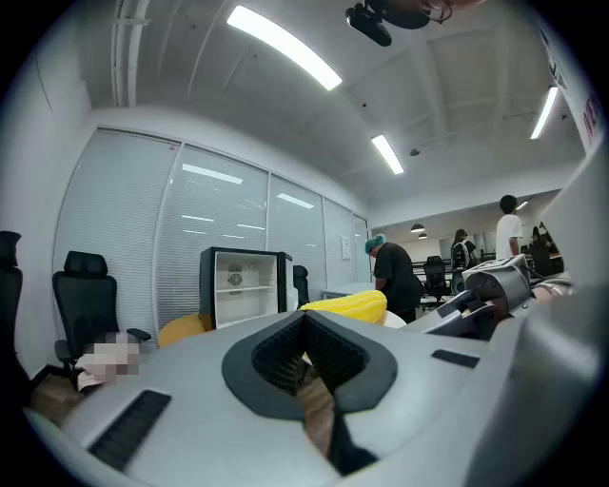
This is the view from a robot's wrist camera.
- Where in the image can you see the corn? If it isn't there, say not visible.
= <348, 305>
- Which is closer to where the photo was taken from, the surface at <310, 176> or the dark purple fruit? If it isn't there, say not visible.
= not visible
